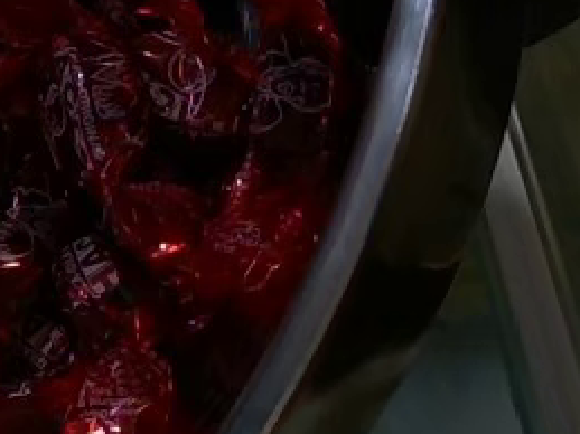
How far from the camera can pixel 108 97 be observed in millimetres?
138

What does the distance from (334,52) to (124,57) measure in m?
0.039

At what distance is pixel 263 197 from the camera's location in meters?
0.123

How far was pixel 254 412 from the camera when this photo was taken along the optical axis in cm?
6.9

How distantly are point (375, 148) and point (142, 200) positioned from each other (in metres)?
0.072

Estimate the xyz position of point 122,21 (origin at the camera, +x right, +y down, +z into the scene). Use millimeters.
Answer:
(-26, -31, 141)

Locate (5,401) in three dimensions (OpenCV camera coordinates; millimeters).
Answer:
(-44, 29, 147)

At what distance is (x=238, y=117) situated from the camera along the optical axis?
129 millimetres

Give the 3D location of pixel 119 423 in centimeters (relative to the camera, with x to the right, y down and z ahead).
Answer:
(-2.3, 2.8, 12.8)

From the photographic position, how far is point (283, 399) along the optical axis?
6.8cm

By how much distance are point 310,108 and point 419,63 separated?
2.22 inches

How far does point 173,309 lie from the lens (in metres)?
0.130

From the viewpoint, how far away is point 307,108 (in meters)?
0.119

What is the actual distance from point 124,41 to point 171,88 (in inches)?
0.49

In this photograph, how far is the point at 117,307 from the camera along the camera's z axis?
137 millimetres

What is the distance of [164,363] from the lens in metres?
0.129

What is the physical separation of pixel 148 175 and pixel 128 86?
0.046ft
